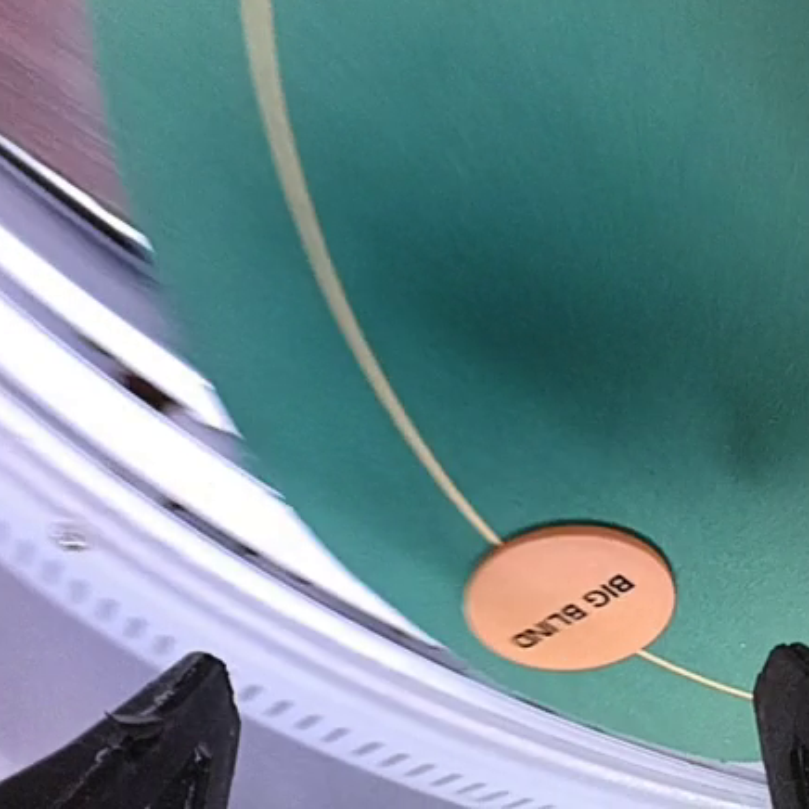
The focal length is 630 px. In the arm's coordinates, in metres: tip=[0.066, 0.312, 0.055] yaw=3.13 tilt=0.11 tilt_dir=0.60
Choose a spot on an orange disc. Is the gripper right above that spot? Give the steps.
Orange disc: pixel (568, 596)
Where the gripper would land: (513, 525)
Error right in the image ≈ 0.013 m
Error up in the image ≈ -0.020 m
Image right, in the arm's axes = (cos(yaw), sin(yaw)) = (cos(3.13), sin(3.13)) = (-1.000, 0.012)
Image up, in the arm's axes = (-sin(yaw), cos(yaw)) = (-0.012, -1.000)
Move = error right * image right + error up * image up = 0.013 * (-1.000, 0.012) + (-0.020) * (-0.012, -1.000) = (-0.013, 0.020) m
Target = tip + move = (0.066, 0.312) + (-0.013, 0.020) = (0.053, 0.332) m
Length of the move = sqrt((-0.013)^2 + 0.020^2) = 0.024 m
Lined up (within 0.02 m)? 0.024 >= 0.02, so no
